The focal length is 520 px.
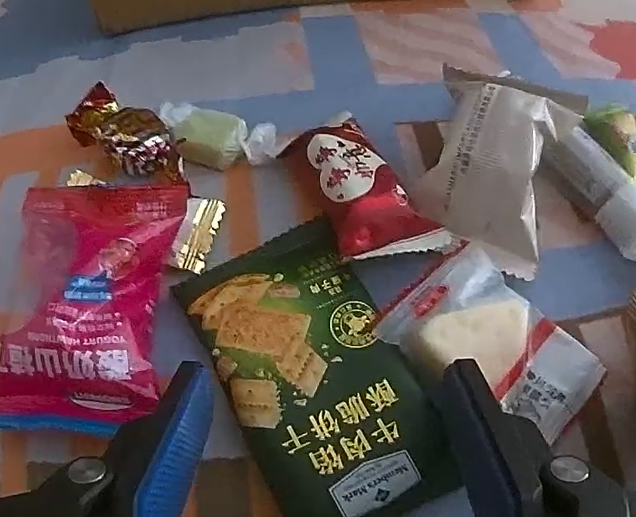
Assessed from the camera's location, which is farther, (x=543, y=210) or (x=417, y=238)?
(x=543, y=210)

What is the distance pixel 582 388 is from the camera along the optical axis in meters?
0.12

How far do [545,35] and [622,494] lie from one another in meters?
0.23

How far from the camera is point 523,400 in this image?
12.5 cm

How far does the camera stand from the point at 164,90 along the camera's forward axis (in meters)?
0.20

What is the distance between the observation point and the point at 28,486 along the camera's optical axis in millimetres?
119

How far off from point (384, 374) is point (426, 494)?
3.2 cm

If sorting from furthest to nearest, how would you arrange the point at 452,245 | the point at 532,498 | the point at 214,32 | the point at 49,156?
the point at 214,32
the point at 49,156
the point at 452,245
the point at 532,498

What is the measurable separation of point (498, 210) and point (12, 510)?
14.1cm

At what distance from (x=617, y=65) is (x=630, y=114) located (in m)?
0.06

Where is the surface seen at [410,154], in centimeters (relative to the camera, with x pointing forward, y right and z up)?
(17.9, 3.3, 3.7)

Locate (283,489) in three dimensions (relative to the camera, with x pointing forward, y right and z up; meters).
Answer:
(0.113, -0.008, -0.055)

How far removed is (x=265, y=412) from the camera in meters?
0.12

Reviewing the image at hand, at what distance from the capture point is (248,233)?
6.35 inches

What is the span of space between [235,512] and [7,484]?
0.07 metres

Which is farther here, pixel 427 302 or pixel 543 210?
pixel 543 210

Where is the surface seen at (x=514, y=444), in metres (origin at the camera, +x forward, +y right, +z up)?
(0.082, 0.034, -0.033)

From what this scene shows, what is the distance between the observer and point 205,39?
0.714 ft

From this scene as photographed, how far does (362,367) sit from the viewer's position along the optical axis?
12.7 centimetres

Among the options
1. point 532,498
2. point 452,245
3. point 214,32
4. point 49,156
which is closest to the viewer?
point 532,498

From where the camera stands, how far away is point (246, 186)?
171 mm

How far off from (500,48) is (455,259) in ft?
0.42

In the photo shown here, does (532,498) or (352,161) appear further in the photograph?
(352,161)
